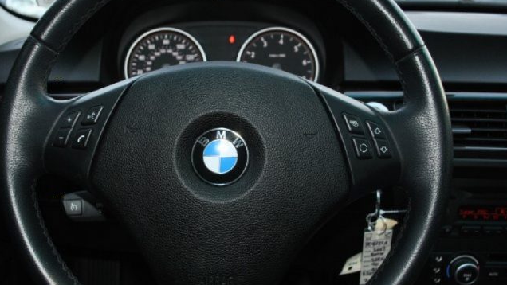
How much is the width of the bmw roundel badge?
Answer:
0.045 m
How far off is the bmw roundel badge at column 220, row 156 from the keychain tag at column 375, row 247?
Answer:
0.221 m
